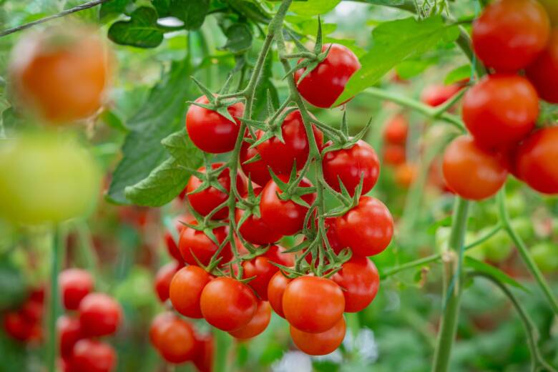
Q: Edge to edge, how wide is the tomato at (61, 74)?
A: 3 centimetres
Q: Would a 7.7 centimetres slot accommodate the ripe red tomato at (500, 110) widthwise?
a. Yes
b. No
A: a.
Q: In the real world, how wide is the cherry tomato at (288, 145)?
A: 3 centimetres
